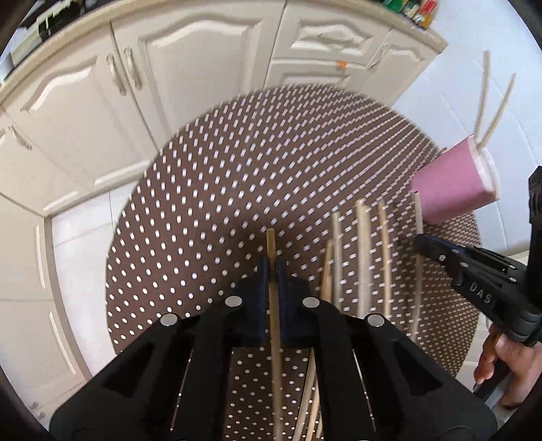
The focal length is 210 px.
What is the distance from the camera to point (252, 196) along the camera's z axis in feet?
0.596

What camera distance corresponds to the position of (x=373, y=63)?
58.6cm

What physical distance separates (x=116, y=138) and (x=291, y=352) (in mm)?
737

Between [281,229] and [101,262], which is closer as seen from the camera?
[281,229]

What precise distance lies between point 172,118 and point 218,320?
678mm

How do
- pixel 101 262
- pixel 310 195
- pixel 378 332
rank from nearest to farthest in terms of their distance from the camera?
pixel 378 332, pixel 310 195, pixel 101 262

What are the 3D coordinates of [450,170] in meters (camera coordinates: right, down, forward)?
(0.193, -0.043, 0.163)

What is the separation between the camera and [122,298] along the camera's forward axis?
0.133 meters

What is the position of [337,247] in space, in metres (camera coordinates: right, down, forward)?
(0.059, 0.034, 0.182)

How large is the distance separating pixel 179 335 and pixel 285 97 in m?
0.251

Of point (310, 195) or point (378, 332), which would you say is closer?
point (378, 332)

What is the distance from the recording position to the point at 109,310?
0.411 feet

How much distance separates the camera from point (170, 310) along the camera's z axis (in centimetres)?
14.0

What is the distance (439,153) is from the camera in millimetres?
271

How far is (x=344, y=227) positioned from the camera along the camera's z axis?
190mm

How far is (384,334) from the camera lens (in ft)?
0.168

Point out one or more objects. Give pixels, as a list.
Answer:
- tan wooden stick [271,244]

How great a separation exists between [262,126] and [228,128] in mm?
36
